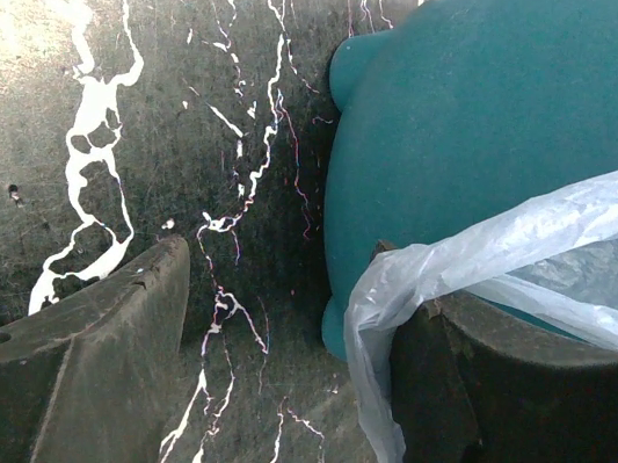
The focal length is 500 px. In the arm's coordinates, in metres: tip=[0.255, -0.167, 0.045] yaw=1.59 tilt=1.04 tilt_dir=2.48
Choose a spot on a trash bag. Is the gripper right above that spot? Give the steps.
Trash bag: pixel (613, 272)
Spot straight below the gripper: (201, 230)
Error right in the picture ≈ 0.033 m
Error up in the picture ≈ 0.002 m
Picture right, in the arm's axes = (cos(yaw), sin(yaw)) = (cos(1.59), sin(1.59)) = (-0.019, 1.000)
Picture up, in the arm's axes = (-sin(yaw), cos(yaw)) = (-1.000, -0.019)
Move = error right × picture right + error up × picture up = 0.033 × (-0.019, 1.000) + 0.002 × (-1.000, -0.019) = (-0.003, 0.033) m
Goal = tip + move = (0.255, -0.167) + (-0.003, 0.033) = (0.252, -0.134) m
Length of the move = √((-0.003)² + 0.033²) = 0.033 m
Lined up (within 0.02 m)? 0.033 ≥ 0.02, so no
